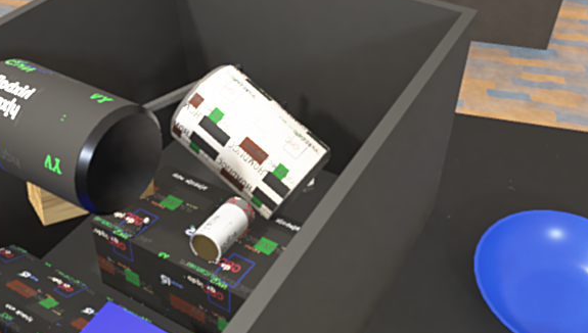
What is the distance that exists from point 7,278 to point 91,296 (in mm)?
62

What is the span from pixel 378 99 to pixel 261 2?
137 mm

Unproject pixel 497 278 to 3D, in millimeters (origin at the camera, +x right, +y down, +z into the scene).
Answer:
(179, 99, 510)

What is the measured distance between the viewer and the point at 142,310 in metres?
0.504

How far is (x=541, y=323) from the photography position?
48.5 centimetres

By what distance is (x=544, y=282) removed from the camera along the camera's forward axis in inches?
20.27

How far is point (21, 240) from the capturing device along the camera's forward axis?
1.693 feet

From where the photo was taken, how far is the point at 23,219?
50.9 cm

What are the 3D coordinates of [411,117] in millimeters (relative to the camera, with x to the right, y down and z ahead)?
(74, -31, 368)

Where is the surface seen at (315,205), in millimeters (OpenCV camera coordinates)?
(22, 39, 588)

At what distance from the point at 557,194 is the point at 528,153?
2.53 inches

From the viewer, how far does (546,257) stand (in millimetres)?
531

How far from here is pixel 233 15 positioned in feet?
1.823

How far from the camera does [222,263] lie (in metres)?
0.434

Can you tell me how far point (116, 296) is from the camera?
0.514m
